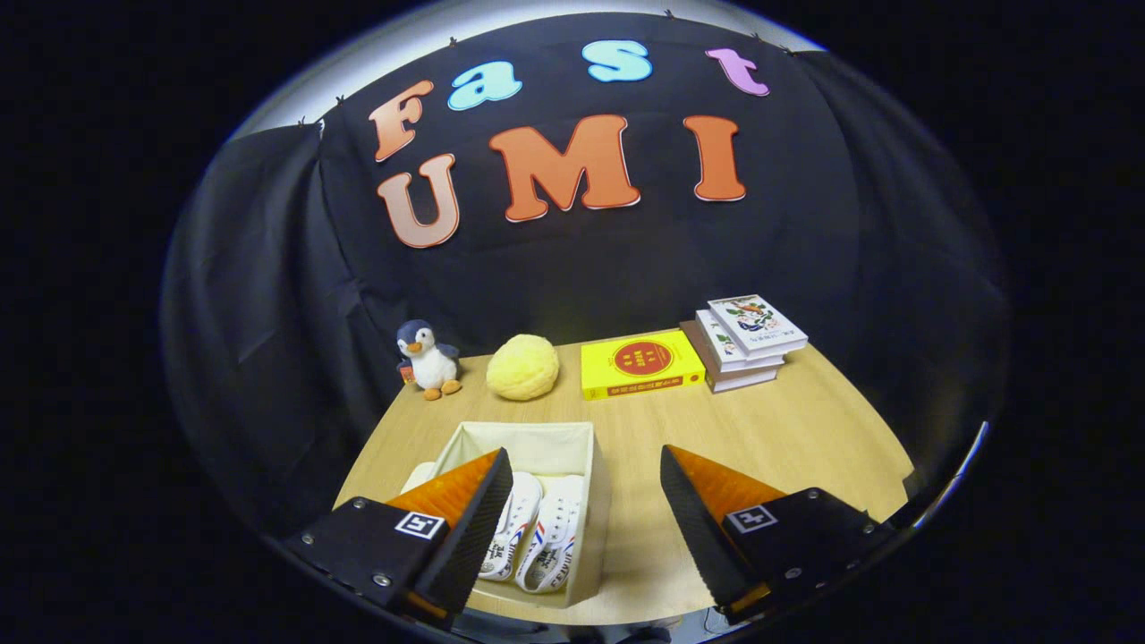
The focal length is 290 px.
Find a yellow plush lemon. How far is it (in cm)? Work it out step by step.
Pixel: (522, 369)
Opposite edges: (487, 367), (558, 367)
Apparent size = 558 - 487 = 71 px
True size ~ 15.3 cm
Depth = focal length * true size / apparent size = 290 * 15.3 / 71 = 62.5 cm
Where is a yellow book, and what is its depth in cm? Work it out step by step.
Pixel: (633, 365)
Opposite edges: (581, 372), (697, 355)
Apparent size = sqrt((697 - 581)**2 + (372 - 355)**2) = 117 px
True size ~ 25.8 cm
Depth = focal length * true size / apparent size = 290 * 25.8 / 117 = 63.9 cm
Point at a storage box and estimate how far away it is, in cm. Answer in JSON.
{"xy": [555, 448], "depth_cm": 36.5}
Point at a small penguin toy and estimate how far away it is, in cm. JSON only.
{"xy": [431, 356], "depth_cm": 66.4}
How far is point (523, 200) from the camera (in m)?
0.703
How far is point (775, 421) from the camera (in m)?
0.436
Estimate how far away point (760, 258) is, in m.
0.736
